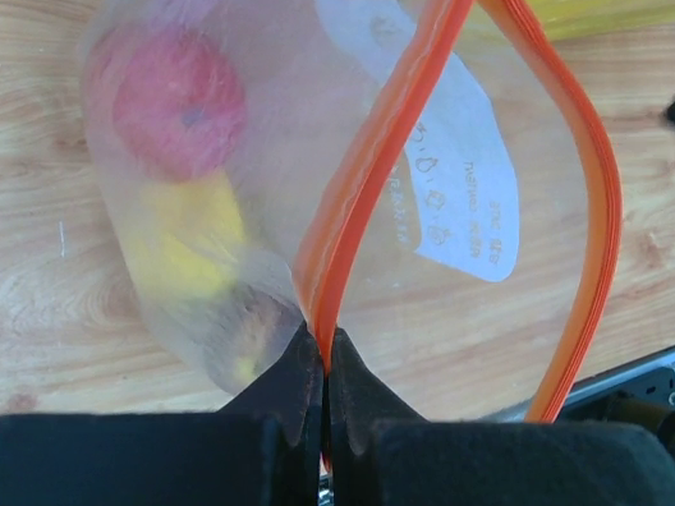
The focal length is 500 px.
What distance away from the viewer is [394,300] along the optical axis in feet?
1.34

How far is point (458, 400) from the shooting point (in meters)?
0.44

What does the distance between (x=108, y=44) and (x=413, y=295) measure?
0.934 ft

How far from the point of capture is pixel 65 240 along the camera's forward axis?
30.9 centimetres

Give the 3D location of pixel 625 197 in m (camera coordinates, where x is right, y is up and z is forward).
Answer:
(0.300, 0.058, 0.525)

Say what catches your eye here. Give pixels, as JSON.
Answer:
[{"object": "red fruit", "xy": [168, 97]}, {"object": "red-orange zipper strip", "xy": [384, 129]}]

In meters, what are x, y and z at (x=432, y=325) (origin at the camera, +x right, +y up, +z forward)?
(0.081, -0.062, 0.426)

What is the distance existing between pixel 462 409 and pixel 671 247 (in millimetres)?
322

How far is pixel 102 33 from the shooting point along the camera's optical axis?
0.31 metres

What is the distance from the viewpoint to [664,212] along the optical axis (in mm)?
552

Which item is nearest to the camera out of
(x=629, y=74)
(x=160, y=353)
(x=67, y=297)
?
(x=67, y=297)

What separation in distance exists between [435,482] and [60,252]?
1.082ft

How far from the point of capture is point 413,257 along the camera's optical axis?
1.365ft

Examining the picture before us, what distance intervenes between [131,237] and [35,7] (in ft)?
0.48

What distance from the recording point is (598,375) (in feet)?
1.70

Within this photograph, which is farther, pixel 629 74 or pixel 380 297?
pixel 629 74

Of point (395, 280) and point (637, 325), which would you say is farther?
point (637, 325)

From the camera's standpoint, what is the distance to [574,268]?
0.50 m
